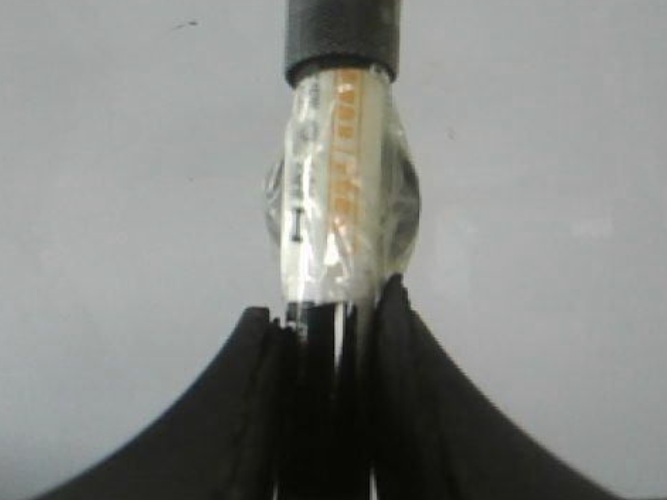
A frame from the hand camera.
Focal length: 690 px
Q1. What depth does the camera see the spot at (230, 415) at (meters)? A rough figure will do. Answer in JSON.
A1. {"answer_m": 0.08}

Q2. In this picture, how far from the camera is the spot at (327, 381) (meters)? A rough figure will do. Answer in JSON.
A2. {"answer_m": 0.11}

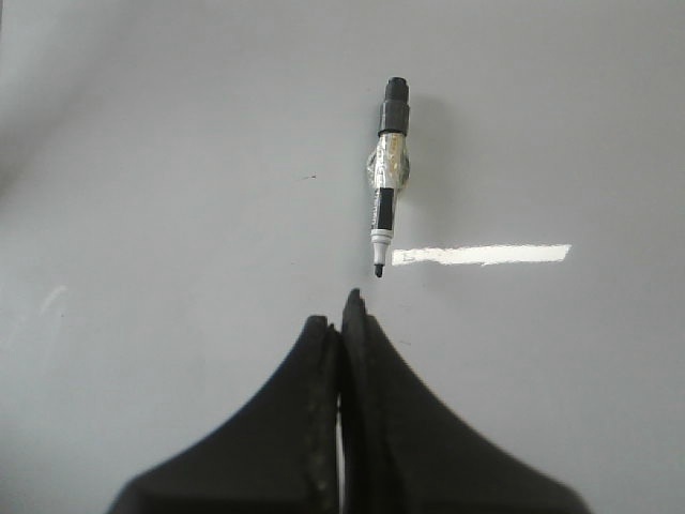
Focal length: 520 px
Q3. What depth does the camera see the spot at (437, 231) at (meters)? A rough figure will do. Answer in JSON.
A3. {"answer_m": 0.36}

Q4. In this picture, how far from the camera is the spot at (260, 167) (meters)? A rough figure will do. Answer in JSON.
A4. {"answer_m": 0.37}

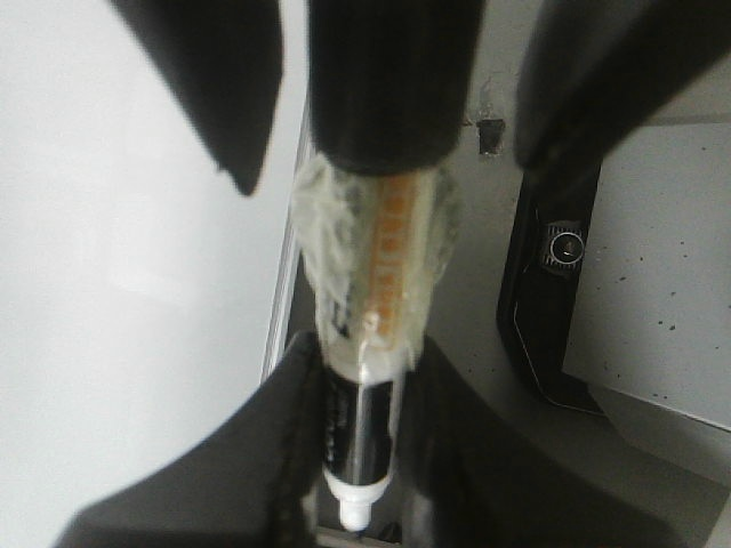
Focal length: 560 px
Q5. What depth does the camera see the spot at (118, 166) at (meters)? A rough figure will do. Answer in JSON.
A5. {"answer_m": 0.31}

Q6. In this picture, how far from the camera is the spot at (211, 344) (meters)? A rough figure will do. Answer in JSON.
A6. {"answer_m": 0.38}

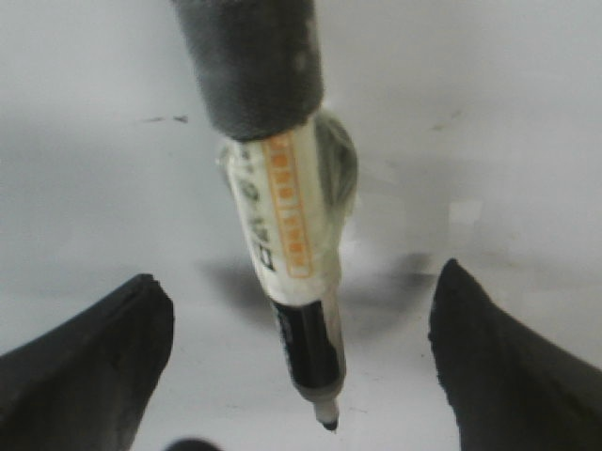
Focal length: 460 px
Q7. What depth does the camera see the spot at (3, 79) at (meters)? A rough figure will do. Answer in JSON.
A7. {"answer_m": 0.10}

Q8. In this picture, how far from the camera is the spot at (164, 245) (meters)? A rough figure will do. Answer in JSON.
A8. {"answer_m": 0.12}

